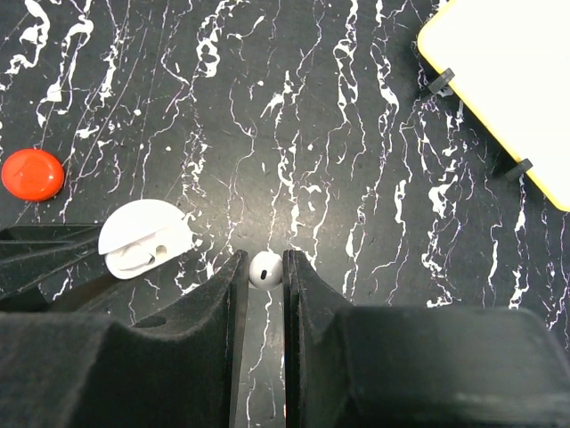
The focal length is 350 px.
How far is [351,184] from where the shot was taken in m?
0.410

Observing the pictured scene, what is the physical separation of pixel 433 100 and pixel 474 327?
468 millimetres

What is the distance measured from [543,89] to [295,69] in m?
0.287

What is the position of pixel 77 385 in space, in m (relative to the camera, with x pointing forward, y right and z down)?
(0.029, -0.018, 0.014)

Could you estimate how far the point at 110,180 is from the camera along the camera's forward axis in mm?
355

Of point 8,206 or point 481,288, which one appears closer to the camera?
point 8,206

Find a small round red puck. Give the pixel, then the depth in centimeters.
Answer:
(32, 174), 32.1 centimeters

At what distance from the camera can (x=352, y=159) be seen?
1.352ft

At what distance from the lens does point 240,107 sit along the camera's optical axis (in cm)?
38.7

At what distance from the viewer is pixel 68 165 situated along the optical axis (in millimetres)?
347

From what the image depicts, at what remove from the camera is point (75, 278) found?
0.345 metres

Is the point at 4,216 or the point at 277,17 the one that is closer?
the point at 4,216

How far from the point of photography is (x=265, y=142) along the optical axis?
39.1 centimetres

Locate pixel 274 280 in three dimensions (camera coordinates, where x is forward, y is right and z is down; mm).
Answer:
(145, -5, 26)

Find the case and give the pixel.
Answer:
[142,239]

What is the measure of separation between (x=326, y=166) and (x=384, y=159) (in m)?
0.074

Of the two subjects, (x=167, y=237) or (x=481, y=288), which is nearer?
(x=167, y=237)

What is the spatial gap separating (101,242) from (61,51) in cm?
28.3

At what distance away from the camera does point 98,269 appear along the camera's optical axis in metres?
0.351
